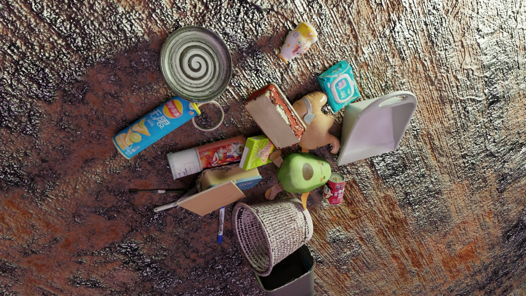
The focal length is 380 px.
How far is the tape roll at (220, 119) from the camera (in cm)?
99.0
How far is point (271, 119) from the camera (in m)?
0.951
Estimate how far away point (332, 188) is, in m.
1.225
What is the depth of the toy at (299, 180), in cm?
113.9
